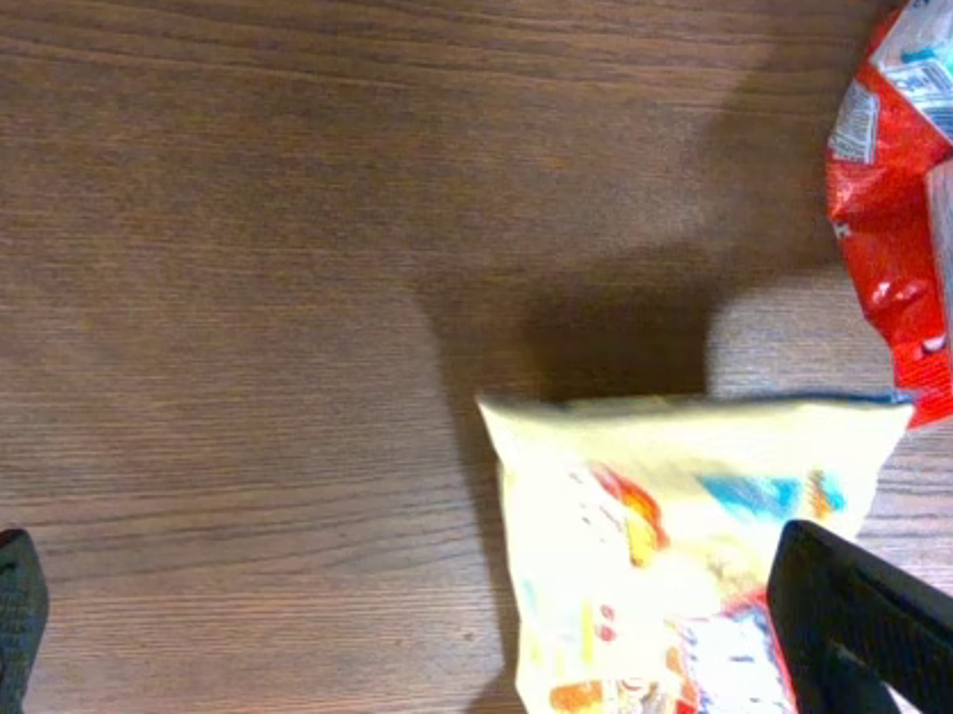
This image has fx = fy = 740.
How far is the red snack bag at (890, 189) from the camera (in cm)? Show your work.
Physical size ≈ 9.6 cm
Opposite edges: (882, 79), (905, 393)
Size in pixels = √((905 - 882)² + (393 - 79)²) = 315 px
Depth = focal length · physical size / size in pixels = 740 · 9.6 / 315 = 22.6 cm
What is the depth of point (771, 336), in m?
0.28
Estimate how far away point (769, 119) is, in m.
0.26
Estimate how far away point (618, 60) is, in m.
0.24
